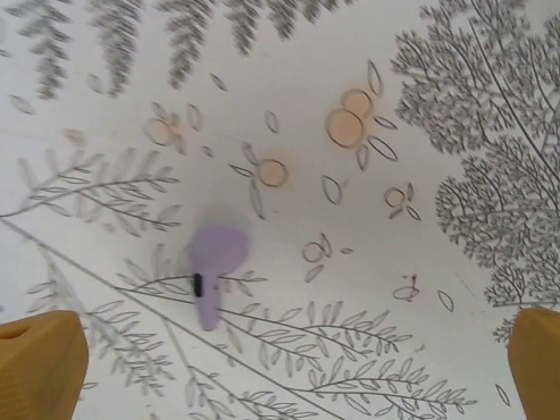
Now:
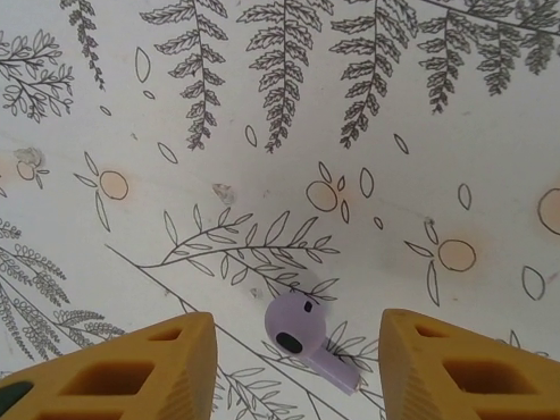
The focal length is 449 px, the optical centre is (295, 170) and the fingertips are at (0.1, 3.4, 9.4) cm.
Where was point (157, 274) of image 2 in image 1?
[16, 221]
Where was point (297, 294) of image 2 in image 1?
[146, 224]
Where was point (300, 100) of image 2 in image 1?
[136, 51]
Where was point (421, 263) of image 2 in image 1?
[245, 183]
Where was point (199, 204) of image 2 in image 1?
[53, 150]
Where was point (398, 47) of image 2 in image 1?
[208, 4]
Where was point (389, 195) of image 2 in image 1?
[213, 127]
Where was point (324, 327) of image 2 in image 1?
[173, 252]
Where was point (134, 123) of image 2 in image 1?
out of view
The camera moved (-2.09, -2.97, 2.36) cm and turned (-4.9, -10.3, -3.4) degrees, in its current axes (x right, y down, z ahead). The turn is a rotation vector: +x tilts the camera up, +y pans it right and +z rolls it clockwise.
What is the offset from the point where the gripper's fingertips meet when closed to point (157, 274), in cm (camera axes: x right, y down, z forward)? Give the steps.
In image 1: (16, 221)
Lens distortion: small
Corrected for the turn = (16, 221) rotated by (4.9, 10.3, 3.4) degrees = (117, 167)
Disparity in y = 167 − 274 = -107 px
Pixels from centre = 167 − 170 = -3 px
Depth = (focal length × move down − pixels from centre × move ahead) / disparity = (449 × (-2.97) − (-3) × 2.36) / (-107) = (-1333.53 − (-7.08)) / (-107) = -1326.45 / (-107) = 12.4 cm
Right of the camera = (x − centre x) × depth / focal length = (157 − 295) × 12.4 / 449 = -3.8 cm
Down from the camera = (y − centre y) × depth / focal length = (274 − 170) × 12.4 / 449 = 2.9 cm
Offset = (right, down, depth) − fingertips = (-3.8, 2.9, 12.4) − (0.1, 3.4, 9.4) = (-3.9, -0.5, 3.0) cm
Between the fingers? no
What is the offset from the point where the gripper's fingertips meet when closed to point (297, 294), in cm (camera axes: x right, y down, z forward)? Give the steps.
In image 1: (146, 224)
Lens distortion: small
Corrected for the turn = (146, 224) rotated by (4.9, 10.3, 3.4) degrees = (230, 178)
Disparity in y = 178 − 294 = -116 px
Pixels from centre = 178 − 170 = 8 px
Depth = (focal length × move down − pixels from centre × move ahead) / disparity = (449 × (-2.97) − 8 × 2.36) / (-116) = (-1333.53 − 18.88) / (-116) = -1352.41 / (-116) = 11.7 cm
Right of the camera = (x − centre x) × depth / focal length = (297 − 295) × 11.7 / 449 = 0.1 cm
Down from the camera = (y − centre y) × depth / focal length = (294 − 170) × 11.7 / 449 = 3.2 cm
Offset = (right, down, depth) − fingertips = (0.1, 3.2, 11.7) − (0.1, 3.4, 9.4) = (0.0, -0.2, 2.3) cm
Between the fingers? no
